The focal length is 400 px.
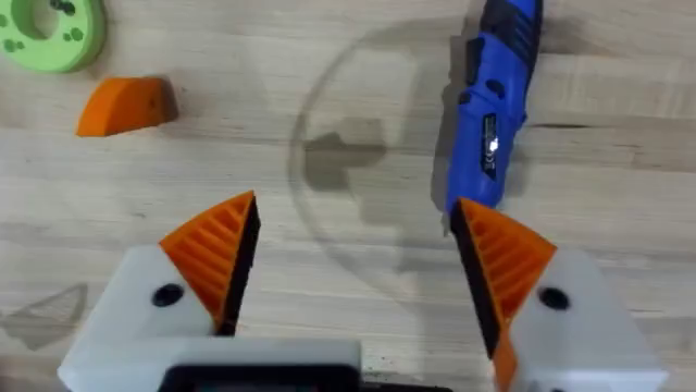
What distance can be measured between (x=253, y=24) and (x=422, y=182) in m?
0.196

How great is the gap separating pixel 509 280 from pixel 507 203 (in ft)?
0.859

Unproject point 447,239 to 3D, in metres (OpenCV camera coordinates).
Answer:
(0.088, 0.046, 0.371)

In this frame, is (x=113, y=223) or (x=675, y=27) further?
(x=113, y=223)

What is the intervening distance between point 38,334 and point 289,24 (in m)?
0.409

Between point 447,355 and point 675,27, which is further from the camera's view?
point 447,355

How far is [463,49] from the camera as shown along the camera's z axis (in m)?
0.328

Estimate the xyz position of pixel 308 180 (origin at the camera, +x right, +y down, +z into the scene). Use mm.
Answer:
(-41, -9, 361)

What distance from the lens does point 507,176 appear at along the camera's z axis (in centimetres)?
35.5

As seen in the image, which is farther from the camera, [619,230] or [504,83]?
[619,230]

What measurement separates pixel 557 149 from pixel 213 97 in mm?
302

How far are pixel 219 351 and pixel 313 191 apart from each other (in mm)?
254

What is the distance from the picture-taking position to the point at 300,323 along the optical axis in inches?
15.80

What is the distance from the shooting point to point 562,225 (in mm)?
365

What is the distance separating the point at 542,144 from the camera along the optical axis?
346mm

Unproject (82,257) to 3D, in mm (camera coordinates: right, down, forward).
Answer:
(-266, 66, 389)

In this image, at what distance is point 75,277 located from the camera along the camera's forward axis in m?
0.396

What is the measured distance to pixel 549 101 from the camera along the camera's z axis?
337mm

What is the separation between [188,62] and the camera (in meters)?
0.337

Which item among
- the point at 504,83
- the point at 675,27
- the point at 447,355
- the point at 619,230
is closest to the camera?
the point at 504,83

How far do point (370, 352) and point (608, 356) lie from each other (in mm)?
347

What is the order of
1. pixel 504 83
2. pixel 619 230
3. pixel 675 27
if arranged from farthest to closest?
pixel 619 230
pixel 675 27
pixel 504 83

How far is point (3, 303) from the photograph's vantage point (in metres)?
0.406
